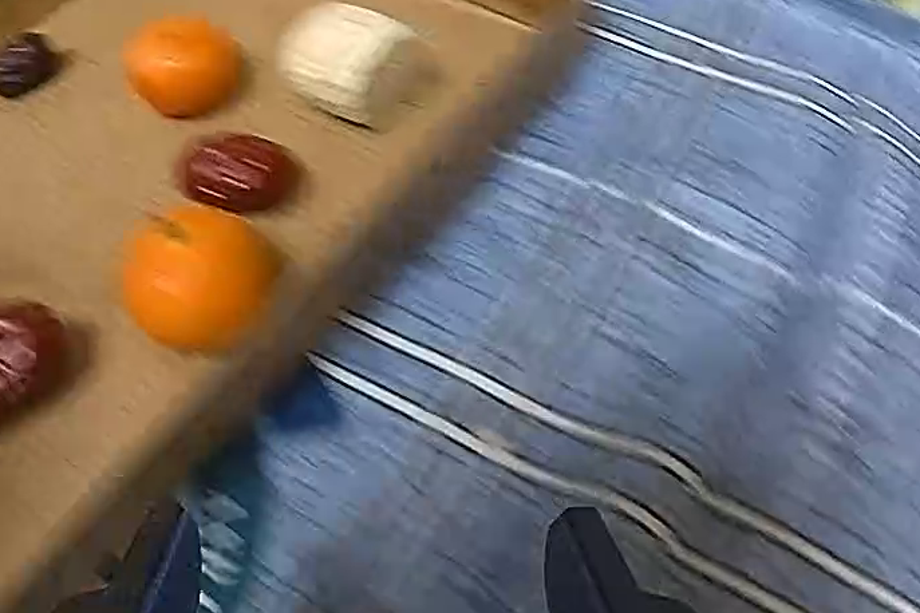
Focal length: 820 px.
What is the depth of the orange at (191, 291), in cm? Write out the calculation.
True size ≈ 3.4 cm
Endpoints: (175, 349), (215, 210)
Apparent size = √((215 − 175)² + (349 − 210)²) = 145 px
Distance = focal length × true size / apparent size = 820 × 3.4 / 145 = 19.2 cm
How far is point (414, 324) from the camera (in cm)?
20.5
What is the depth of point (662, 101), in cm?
24.3
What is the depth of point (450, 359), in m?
0.20
